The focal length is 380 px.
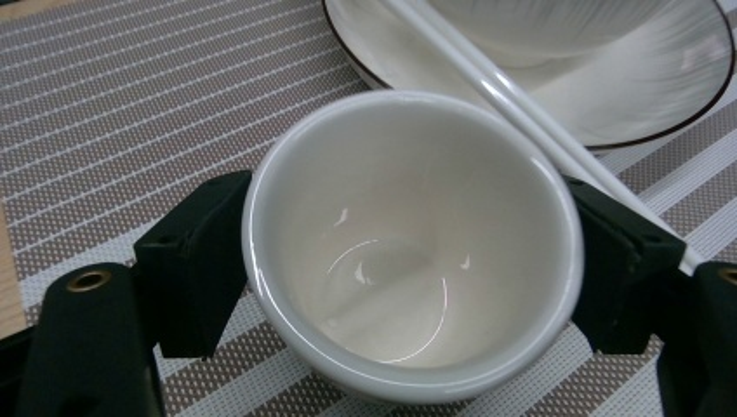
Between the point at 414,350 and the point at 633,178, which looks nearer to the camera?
the point at 414,350

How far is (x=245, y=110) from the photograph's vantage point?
0.173 meters

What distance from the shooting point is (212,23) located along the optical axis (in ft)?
0.661

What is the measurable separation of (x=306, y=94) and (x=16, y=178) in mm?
123

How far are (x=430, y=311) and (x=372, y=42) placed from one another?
125 mm

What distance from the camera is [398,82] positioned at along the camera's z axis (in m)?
0.163

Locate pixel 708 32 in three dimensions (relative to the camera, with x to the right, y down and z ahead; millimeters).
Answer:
(152, -79, 168)

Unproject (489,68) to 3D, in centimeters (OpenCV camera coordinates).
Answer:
(4.4, -5.2, 13.8)

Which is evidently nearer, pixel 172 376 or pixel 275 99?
pixel 172 376

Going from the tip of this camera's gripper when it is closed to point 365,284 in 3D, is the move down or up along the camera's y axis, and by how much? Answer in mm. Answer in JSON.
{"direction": "down", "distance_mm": 28}

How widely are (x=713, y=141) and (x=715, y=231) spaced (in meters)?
0.052

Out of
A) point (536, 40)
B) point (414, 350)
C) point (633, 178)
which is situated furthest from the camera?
point (633, 178)

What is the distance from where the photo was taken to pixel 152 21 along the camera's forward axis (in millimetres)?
200

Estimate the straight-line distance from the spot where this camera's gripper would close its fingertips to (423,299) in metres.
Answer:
0.036

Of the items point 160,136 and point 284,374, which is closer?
point 284,374

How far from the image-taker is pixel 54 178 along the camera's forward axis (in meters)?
0.151

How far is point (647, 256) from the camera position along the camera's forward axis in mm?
69

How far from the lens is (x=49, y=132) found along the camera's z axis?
0.530 feet

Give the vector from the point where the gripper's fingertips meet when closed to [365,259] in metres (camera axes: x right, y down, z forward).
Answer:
(-0.006, 0.021, 0.015)

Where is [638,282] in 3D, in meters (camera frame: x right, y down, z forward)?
(0.052, 0.014, 0.071)

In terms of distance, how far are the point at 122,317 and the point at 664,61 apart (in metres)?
0.227

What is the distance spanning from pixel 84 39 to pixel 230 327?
0.173 meters

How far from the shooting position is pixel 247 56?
190mm

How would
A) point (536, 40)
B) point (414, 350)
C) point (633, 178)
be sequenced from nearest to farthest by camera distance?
point (414, 350)
point (536, 40)
point (633, 178)

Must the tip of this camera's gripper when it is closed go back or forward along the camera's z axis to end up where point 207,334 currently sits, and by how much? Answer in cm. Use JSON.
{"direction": "back", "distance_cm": 3.3}

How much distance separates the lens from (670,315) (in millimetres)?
71

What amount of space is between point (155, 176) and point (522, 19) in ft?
0.503
